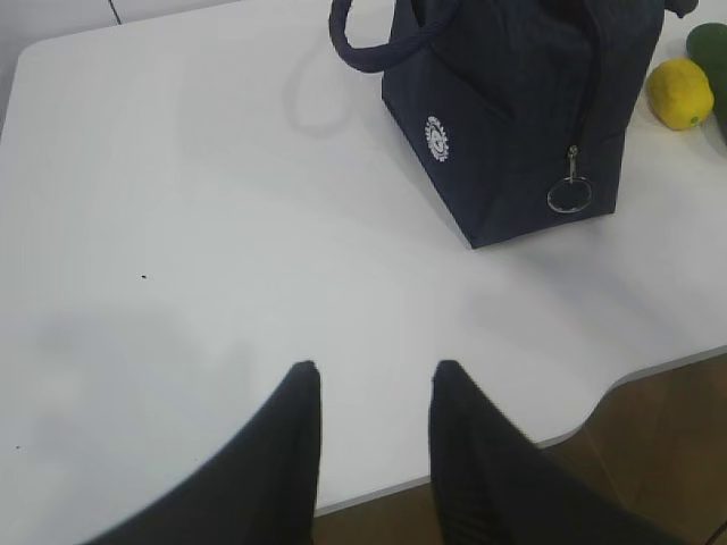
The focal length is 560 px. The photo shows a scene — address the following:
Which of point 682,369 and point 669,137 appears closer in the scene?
point 682,369

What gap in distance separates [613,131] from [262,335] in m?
0.276

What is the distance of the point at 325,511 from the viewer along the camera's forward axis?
32.5cm

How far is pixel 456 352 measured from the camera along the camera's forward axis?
385mm

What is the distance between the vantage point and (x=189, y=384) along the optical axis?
1.241 feet

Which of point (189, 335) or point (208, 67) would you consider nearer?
point (189, 335)

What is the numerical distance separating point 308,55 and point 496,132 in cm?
32.3

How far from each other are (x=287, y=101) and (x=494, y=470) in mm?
529

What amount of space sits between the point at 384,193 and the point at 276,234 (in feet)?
0.326

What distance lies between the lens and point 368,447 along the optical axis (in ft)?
1.145

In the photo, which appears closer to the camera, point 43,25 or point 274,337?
point 274,337

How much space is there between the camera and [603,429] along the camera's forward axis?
0.413 meters

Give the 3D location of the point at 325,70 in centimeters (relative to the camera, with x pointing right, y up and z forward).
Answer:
(-4.0, 19.4, 59.3)

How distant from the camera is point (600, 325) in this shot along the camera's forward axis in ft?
1.287

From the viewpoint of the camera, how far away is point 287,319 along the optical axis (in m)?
0.407

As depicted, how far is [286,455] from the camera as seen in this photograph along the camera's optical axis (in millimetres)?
81

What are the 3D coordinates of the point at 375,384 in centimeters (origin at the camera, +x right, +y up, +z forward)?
(0.8, -8.7, 37.4)

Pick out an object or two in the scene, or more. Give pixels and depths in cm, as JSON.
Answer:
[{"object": "bag", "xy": [524, 101], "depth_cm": 33.6}]
